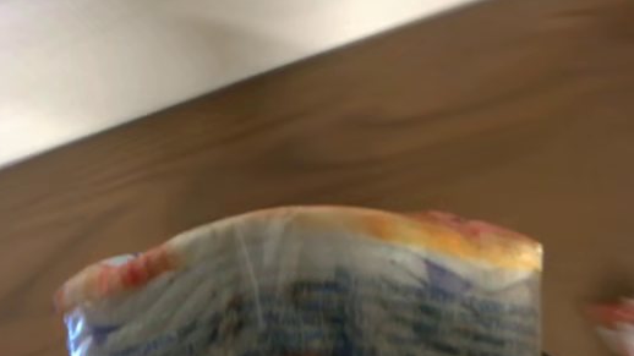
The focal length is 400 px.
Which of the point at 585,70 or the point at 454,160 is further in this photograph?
the point at 585,70

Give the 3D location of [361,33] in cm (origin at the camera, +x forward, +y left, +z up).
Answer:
(39.1, -4.4, 14.2)

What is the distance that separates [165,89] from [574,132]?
0.390 metres

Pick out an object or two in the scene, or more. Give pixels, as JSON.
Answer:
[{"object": "crinkled packet", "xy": [304, 301]}]

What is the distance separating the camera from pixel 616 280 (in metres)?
0.355

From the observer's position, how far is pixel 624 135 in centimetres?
41.2

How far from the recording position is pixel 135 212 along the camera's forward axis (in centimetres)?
30.7

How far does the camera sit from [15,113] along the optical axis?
25.7 centimetres

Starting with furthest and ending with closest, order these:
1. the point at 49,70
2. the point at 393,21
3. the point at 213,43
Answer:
1. the point at 393,21
2. the point at 213,43
3. the point at 49,70

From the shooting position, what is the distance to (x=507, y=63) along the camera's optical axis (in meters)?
0.420

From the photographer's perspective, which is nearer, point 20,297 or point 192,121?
point 20,297

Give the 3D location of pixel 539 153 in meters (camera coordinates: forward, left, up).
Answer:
(0.388, -0.213, 0.024)

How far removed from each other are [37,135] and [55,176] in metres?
0.037

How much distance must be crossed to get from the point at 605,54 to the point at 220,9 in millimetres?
421

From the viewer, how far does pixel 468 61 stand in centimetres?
41.2

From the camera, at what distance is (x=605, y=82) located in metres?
0.433

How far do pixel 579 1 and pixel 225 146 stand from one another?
441mm

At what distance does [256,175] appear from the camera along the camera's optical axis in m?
0.334
